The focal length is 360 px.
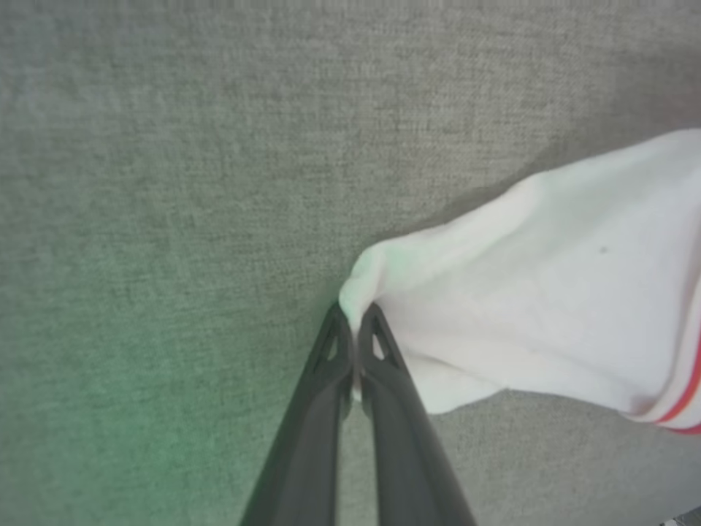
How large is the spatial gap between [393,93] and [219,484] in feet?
0.369

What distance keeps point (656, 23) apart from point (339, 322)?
4.72 inches

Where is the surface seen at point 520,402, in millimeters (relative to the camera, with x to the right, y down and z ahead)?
(56, 46, 117)

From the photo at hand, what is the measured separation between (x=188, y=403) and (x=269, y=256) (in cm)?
4.3

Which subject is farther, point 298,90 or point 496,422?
point 496,422

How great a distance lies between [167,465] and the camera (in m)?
0.097

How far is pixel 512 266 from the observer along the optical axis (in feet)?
0.309

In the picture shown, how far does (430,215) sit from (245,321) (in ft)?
0.171

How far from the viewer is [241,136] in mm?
78

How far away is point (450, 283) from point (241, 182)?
0.056 meters

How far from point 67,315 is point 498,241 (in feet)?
0.340

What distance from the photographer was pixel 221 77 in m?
0.075

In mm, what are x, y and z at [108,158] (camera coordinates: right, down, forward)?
(-50, -22, 75)

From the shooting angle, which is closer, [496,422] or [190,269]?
[190,269]

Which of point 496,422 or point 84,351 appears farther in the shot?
point 496,422

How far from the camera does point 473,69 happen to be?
3.30 inches

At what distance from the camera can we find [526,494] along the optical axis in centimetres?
13.2

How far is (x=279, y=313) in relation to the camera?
8.9cm

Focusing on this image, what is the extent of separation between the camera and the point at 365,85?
0.080 m

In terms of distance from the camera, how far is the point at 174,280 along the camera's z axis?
8.3 cm

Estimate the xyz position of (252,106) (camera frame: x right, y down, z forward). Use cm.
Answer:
(-2.1, -3.4, 7.7)
